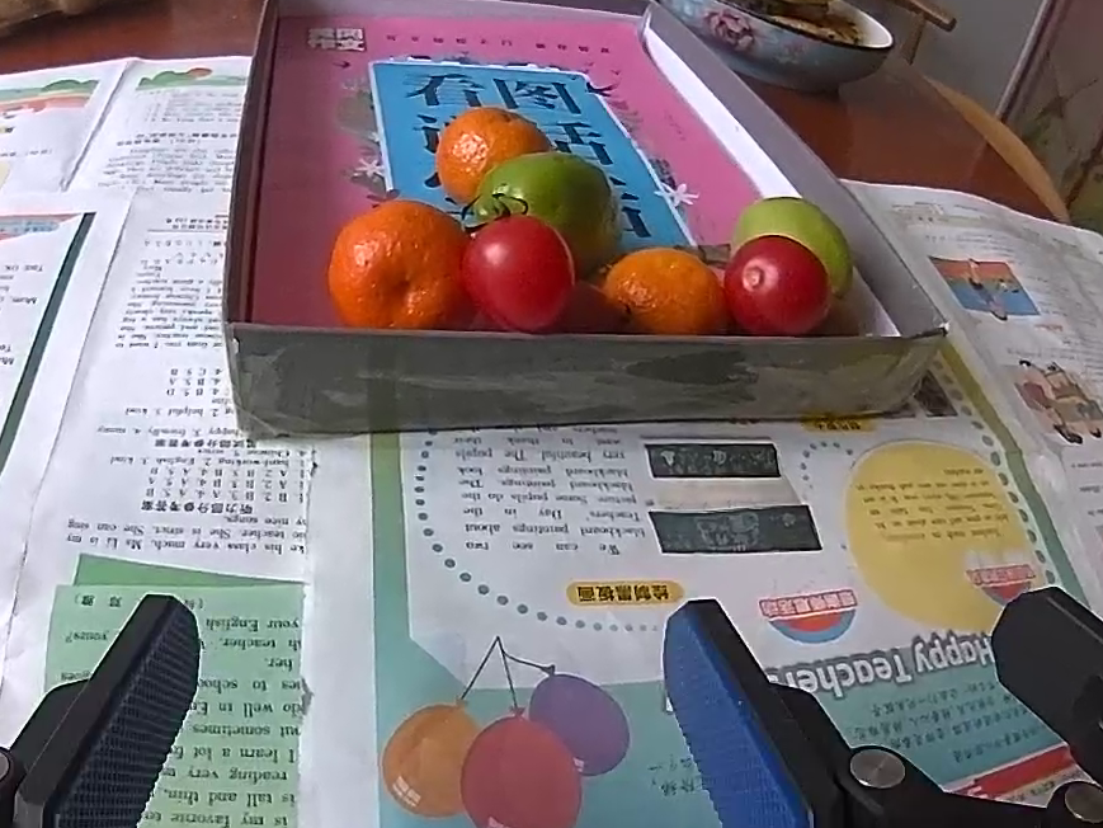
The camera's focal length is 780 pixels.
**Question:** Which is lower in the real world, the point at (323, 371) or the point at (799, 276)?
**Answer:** point at (323, 371)

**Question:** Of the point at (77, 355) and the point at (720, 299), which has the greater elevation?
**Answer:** point at (720, 299)

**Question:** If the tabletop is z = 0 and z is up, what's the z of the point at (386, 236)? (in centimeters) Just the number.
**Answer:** 4.7

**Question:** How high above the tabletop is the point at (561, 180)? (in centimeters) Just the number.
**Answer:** 5.1

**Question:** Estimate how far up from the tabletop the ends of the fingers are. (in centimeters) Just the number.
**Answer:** 4.7

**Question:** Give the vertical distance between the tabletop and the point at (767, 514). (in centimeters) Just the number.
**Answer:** 0.0

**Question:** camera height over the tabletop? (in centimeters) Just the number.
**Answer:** 16.5

